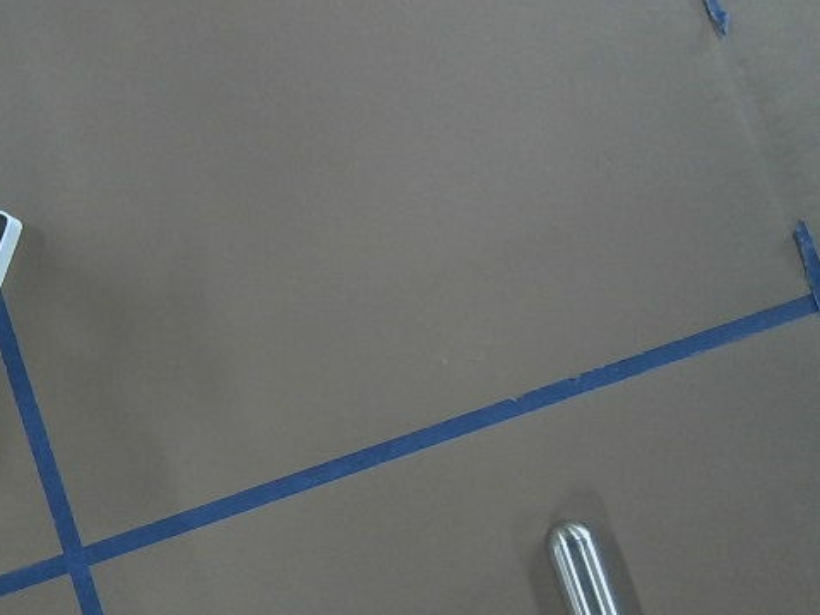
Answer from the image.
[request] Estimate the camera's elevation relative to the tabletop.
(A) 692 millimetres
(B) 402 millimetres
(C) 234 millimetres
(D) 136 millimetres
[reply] B
